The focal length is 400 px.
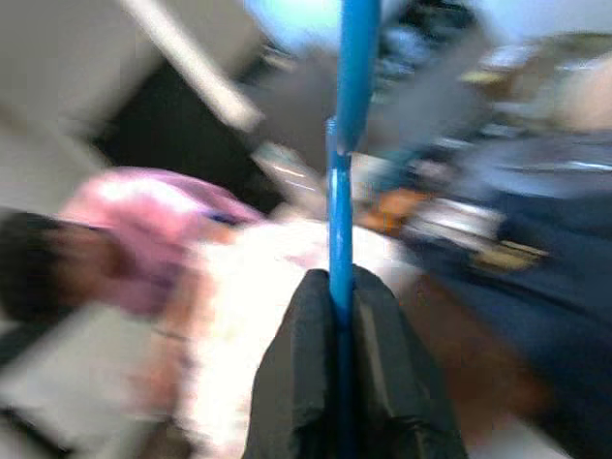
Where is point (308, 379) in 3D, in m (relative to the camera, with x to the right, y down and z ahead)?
(0.000, 0.023, 0.062)

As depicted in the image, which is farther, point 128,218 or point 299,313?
point 128,218

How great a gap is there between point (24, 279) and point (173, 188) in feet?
1.193

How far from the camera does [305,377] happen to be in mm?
63

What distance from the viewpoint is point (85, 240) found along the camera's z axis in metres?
0.887

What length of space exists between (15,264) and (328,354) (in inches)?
38.21

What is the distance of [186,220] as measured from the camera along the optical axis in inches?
36.55

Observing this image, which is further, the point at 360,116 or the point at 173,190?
the point at 173,190

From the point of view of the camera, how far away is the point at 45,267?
84.4 cm

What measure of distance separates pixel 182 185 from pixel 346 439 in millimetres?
1003

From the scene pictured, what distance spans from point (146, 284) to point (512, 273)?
844 millimetres

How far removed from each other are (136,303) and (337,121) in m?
1.031

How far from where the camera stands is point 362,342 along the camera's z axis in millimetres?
74

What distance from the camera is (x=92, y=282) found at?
2.917 ft

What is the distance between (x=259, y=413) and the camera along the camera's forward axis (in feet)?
0.214

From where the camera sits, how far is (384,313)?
7.7 cm

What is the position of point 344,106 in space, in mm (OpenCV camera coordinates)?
(8, -25, 81)

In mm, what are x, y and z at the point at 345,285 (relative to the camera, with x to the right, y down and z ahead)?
(8, 12, 84)

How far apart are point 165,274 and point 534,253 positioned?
0.834m

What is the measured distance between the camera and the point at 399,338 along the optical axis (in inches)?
2.82
